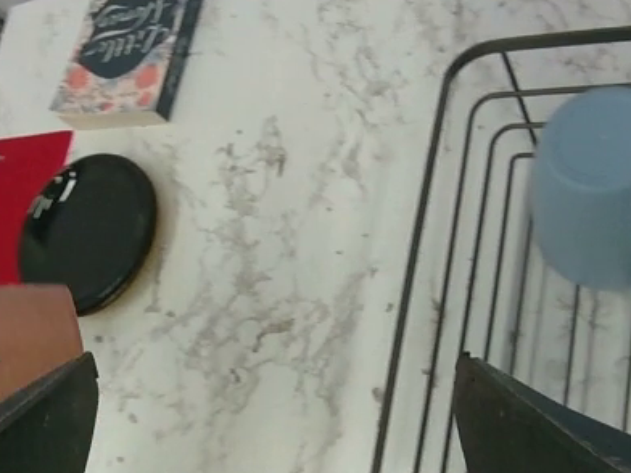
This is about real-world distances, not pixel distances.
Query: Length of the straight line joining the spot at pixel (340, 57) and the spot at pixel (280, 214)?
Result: 14.2 centimeters
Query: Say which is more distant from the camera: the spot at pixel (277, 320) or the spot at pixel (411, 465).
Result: the spot at pixel (277, 320)
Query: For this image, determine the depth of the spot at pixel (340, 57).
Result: 53.3 centimeters
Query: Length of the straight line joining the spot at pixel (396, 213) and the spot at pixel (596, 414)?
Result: 18.5 centimeters
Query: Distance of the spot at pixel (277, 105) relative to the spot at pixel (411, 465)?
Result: 31.3 centimeters
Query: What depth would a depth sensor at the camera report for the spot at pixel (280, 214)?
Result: 50.2 centimeters
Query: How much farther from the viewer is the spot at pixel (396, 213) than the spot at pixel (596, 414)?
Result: 10.2 centimeters
